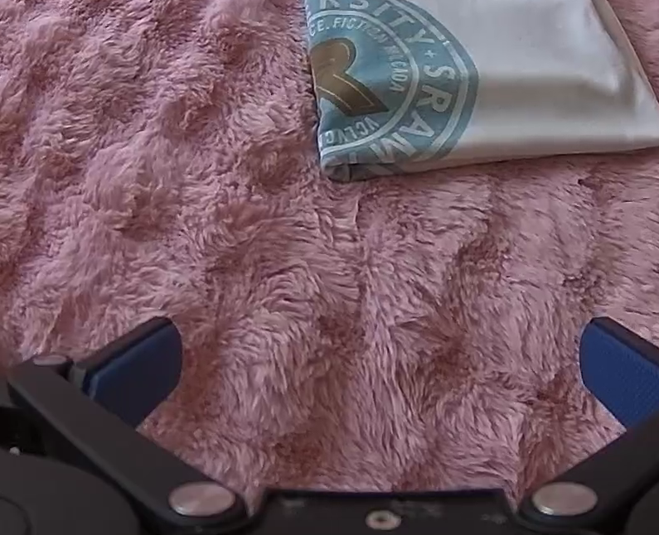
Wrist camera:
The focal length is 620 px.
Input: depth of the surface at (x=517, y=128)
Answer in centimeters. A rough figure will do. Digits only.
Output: 39
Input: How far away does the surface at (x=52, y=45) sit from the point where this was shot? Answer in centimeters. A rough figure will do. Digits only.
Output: 42
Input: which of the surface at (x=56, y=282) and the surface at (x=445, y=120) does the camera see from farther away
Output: surface at (x=445, y=120)
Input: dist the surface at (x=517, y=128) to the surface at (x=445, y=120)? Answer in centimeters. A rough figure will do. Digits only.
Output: 5
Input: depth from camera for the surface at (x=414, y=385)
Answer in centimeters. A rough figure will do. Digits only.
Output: 34
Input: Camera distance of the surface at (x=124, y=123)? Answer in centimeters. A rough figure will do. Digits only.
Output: 41
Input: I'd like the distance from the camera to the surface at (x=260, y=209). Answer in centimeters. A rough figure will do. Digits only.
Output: 37
